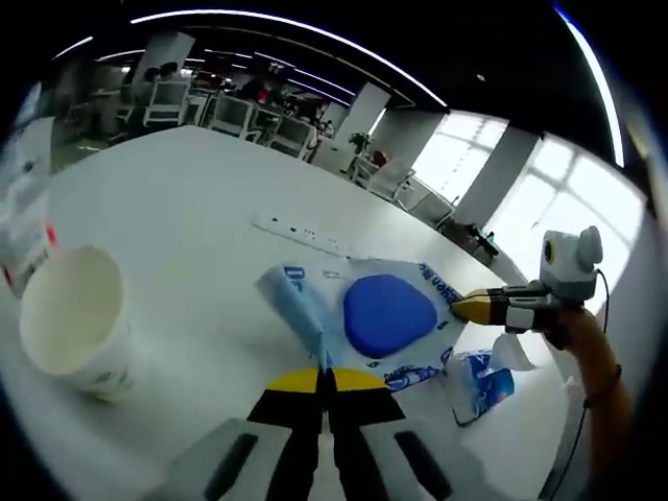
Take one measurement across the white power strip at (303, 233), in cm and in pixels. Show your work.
True size: about 13.6 cm
Endpoints: (253, 216), (356, 251)
Size in pixels = sqrt((356 - 253)^2 + (251 - 216)^2) = 109 px
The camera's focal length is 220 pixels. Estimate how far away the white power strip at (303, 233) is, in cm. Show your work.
Depth = focal length * true size / size in pixels = 220 * 13.6 / 109 = 27.4 cm
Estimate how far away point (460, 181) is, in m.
2.76
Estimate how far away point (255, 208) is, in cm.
25.0
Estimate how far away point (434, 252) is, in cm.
51.5
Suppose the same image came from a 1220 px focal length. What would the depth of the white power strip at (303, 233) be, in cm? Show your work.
Depth = focal length * true size / size in pixels = 1220 * 13.6 / 109 = 152.2 cm
